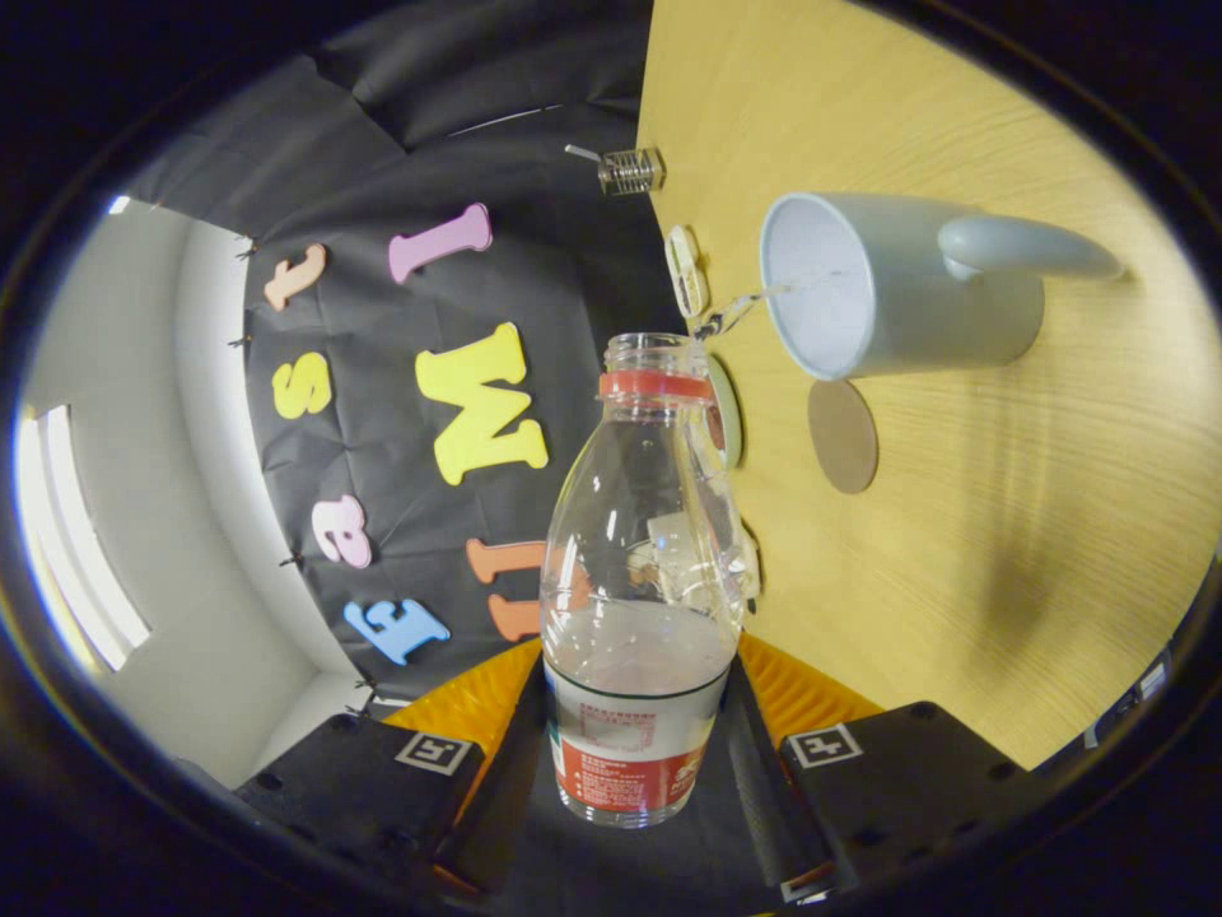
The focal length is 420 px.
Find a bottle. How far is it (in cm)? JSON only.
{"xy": [637, 583], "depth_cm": 10.1}
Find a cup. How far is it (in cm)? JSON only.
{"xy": [903, 284], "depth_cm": 8.7}
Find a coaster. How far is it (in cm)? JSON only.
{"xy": [840, 418], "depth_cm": 27.0}
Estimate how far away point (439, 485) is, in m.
0.933
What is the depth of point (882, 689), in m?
0.240
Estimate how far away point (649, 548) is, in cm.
10.1
